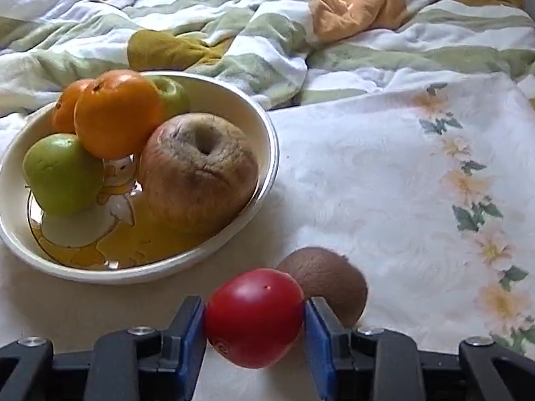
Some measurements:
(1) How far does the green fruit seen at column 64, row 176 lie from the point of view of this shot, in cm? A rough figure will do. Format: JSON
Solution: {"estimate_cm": 29}
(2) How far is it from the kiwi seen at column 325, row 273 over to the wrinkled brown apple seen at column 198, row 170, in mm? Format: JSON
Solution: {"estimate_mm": 86}
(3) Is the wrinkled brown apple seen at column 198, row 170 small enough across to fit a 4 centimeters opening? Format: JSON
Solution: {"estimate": false}
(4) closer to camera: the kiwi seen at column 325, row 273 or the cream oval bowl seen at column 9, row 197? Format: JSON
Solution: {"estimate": "kiwi"}
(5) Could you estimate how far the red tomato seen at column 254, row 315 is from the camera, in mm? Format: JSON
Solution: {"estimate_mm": 127}
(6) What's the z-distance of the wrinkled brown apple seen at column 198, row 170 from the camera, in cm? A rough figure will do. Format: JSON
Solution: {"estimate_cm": 27}
